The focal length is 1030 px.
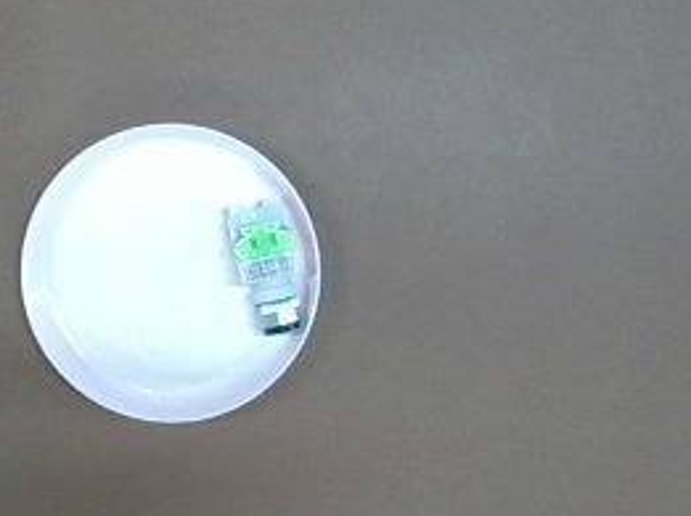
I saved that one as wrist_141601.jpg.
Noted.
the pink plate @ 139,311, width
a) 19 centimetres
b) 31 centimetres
a
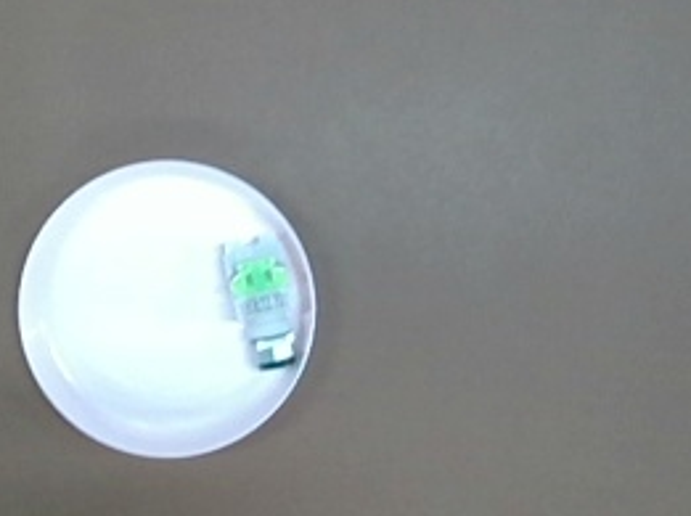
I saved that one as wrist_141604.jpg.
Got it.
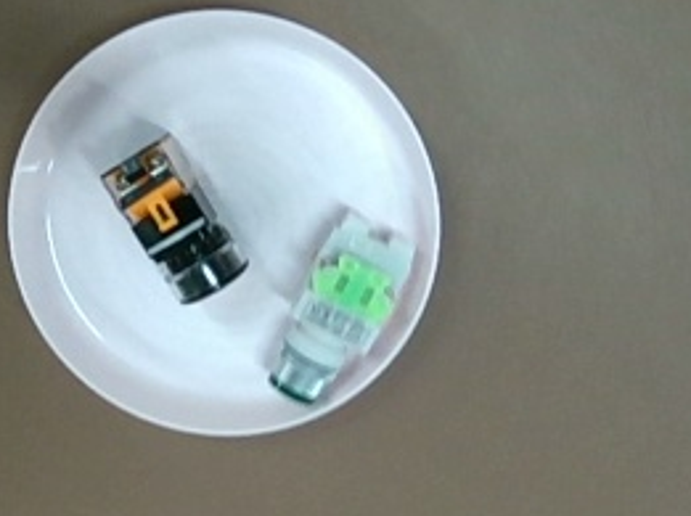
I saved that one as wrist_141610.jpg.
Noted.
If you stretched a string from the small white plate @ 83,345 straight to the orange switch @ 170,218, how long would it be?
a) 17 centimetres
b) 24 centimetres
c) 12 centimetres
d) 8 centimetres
d
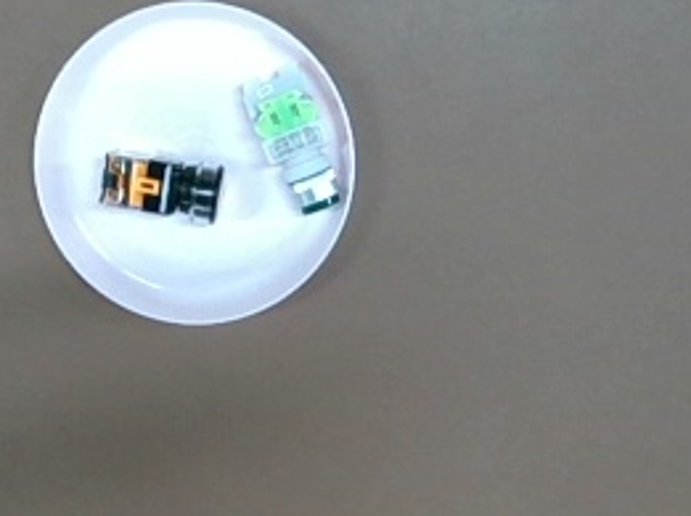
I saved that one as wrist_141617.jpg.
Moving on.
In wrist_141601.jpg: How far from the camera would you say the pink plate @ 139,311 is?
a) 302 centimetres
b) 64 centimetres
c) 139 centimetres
b
